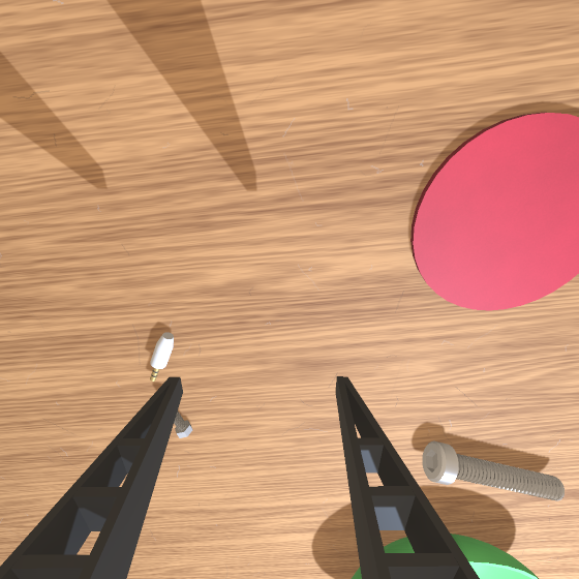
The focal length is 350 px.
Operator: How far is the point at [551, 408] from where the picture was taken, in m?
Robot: 0.224 m from the camera.
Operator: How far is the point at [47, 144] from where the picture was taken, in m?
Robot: 0.149 m from the camera.
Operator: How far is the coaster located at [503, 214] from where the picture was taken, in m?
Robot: 0.159 m from the camera.
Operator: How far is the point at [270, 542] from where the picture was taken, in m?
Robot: 0.301 m from the camera.
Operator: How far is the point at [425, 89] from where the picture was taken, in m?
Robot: 0.139 m from the camera.
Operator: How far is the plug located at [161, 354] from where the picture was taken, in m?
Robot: 0.191 m from the camera.
